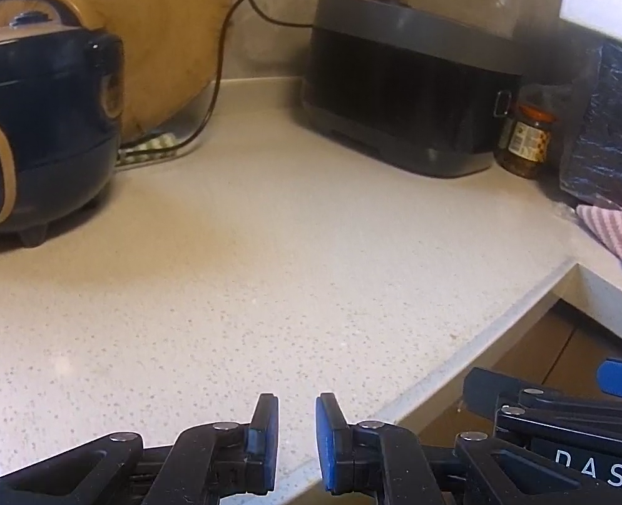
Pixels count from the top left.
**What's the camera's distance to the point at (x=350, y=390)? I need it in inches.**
Its depth is about 11.1 in.

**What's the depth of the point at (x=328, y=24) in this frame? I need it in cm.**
Its depth is about 64.0 cm.

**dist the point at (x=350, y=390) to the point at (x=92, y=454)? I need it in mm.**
217 mm

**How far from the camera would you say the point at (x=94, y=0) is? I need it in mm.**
The depth is 473 mm.

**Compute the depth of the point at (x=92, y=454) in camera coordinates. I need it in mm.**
81 mm.

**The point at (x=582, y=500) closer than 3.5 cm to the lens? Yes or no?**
No

